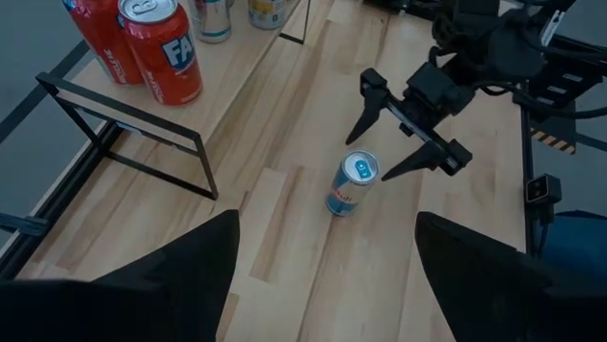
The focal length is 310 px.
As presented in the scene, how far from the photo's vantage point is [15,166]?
133.4cm

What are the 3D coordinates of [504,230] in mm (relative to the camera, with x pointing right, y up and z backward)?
(352, -105, -536)

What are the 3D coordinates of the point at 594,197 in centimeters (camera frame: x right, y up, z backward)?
(156.9, -14.6, -163.9)

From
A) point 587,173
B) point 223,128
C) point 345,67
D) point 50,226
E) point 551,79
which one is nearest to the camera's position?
point 50,226

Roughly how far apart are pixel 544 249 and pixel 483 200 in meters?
0.122

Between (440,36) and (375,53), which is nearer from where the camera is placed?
(440,36)

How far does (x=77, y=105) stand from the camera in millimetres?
382

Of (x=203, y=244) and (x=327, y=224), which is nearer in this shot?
(x=203, y=244)

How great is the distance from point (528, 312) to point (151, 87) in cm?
39.4

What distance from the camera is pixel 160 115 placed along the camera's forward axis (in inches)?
15.21

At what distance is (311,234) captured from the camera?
1.618ft

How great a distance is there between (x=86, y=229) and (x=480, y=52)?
574 millimetres

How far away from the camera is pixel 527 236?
1.742 feet

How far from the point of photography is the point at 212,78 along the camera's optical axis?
0.425 m

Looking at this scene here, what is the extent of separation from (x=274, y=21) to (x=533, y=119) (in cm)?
59.3

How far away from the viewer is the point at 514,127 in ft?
2.133

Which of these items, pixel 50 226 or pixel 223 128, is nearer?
pixel 50 226

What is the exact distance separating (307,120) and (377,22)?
1.150 feet

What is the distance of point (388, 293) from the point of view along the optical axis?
46.6cm

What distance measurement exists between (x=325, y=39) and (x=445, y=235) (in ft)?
2.267

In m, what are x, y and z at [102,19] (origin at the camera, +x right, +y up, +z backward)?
(-0.201, 0.151, -0.313)

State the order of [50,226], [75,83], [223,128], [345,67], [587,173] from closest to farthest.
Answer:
[75,83], [50,226], [223,128], [345,67], [587,173]

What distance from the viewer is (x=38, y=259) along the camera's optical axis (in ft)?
1.405
